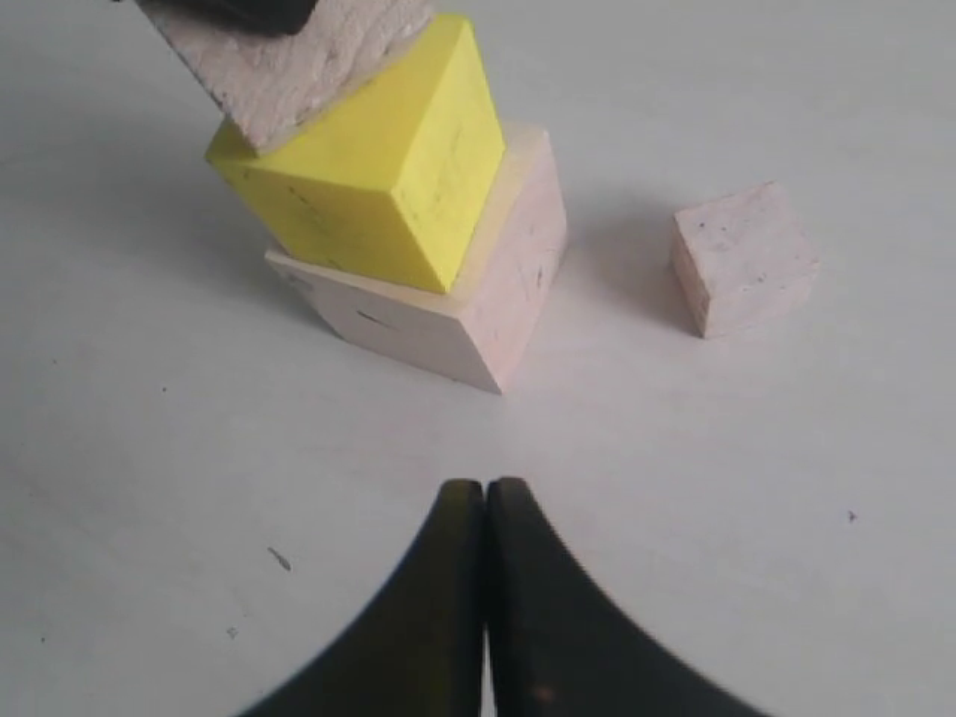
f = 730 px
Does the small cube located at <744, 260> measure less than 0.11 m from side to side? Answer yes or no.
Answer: yes
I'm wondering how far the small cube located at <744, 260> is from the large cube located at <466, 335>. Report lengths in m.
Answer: 0.104
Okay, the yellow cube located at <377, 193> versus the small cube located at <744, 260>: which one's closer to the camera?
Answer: yellow cube
